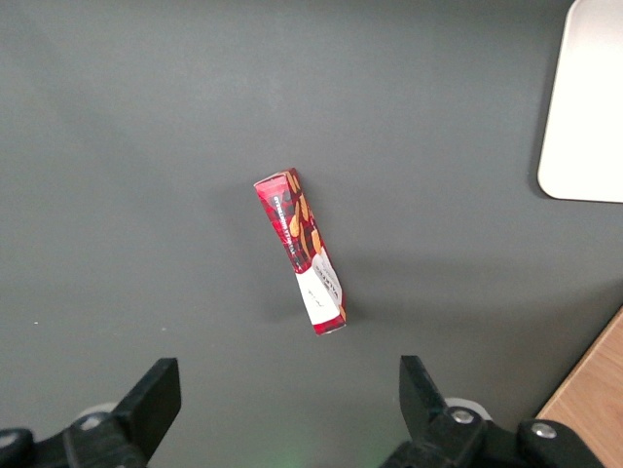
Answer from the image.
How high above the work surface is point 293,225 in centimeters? Relative to the work surface, the height of point 293,225 is 10.9 centimeters.
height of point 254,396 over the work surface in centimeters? Measured up from the work surface, point 254,396 is at 0.0 centimeters.
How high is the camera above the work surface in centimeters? The lens's height over the work surface is 55.2 centimeters.
